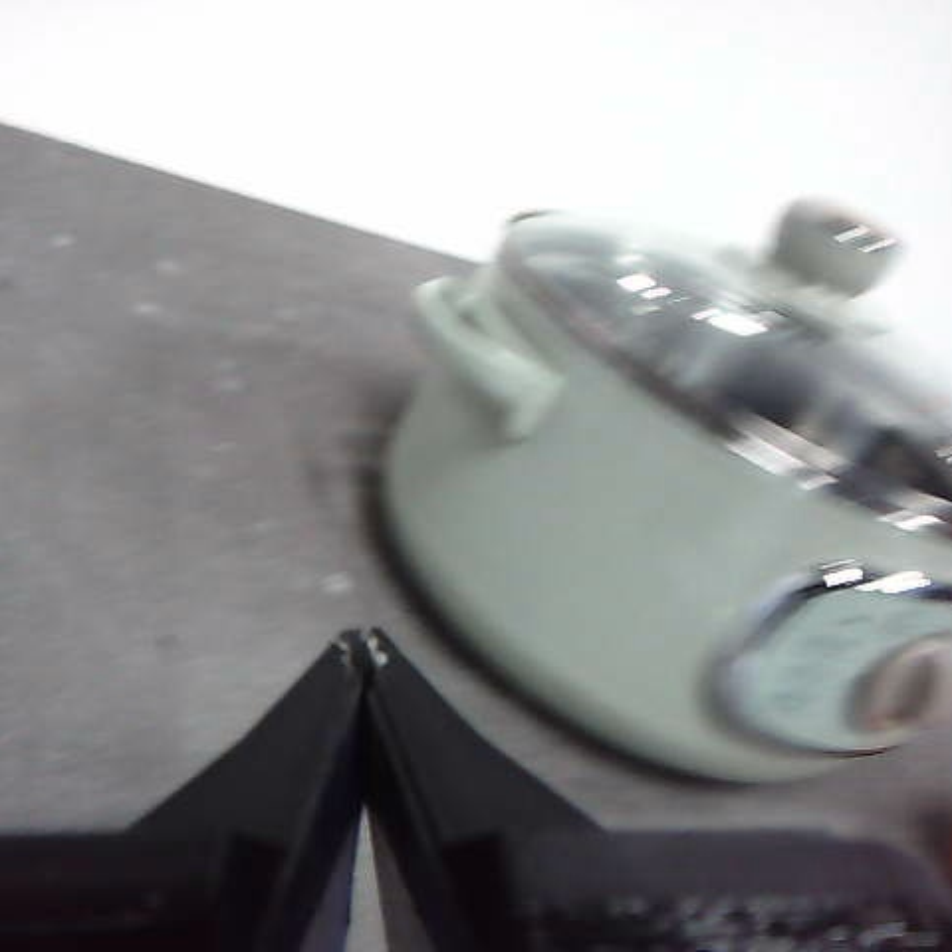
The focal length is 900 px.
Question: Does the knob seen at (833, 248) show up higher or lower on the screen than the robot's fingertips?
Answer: Higher.

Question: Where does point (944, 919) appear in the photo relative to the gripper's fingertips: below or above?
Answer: Below.

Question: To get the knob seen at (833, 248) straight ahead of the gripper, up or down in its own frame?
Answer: Up.

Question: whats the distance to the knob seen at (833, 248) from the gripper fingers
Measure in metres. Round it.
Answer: Roughly 0.29 m.

